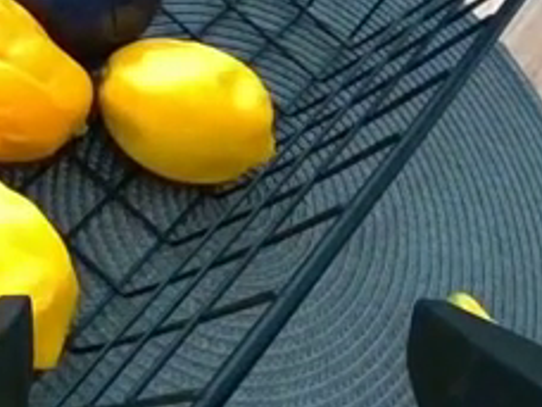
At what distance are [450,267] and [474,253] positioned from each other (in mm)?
16

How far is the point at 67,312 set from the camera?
0.759ft

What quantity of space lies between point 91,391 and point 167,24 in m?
0.165

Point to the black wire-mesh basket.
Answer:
(186,220)

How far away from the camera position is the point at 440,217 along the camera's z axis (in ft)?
1.159

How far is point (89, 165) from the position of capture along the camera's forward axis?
293 mm

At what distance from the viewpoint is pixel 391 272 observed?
1.083 feet

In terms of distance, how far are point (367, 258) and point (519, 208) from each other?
90 mm

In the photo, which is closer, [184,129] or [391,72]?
[184,129]

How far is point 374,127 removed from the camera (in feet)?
1.180

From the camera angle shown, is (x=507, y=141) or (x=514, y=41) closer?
(x=507, y=141)

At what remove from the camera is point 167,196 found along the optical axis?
0.301 m

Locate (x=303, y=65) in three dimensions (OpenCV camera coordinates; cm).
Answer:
(1.3, -6.2, 35.5)

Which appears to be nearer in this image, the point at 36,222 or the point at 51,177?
the point at 36,222

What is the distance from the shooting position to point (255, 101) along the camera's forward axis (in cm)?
28.5

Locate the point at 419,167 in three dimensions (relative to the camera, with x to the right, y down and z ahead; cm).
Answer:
(6.6, -1.6, 36.1)

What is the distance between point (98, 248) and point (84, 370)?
0.151 ft

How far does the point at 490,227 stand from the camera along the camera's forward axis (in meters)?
0.362
